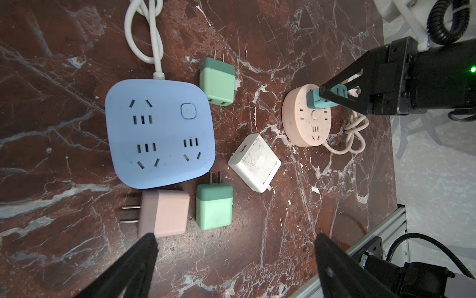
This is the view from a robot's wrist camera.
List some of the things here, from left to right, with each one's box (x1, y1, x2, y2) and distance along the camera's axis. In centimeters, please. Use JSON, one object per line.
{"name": "pink charger", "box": [120, 189, 189, 238], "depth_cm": 16.7}
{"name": "green charger", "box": [196, 172, 233, 230], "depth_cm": 19.6}
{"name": "green charger", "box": [199, 58, 235, 106], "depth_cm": 20.2}
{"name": "white charger", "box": [228, 133, 281, 193], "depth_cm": 22.0}
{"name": "round pink power strip", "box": [282, 84, 331, 147], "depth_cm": 27.4}

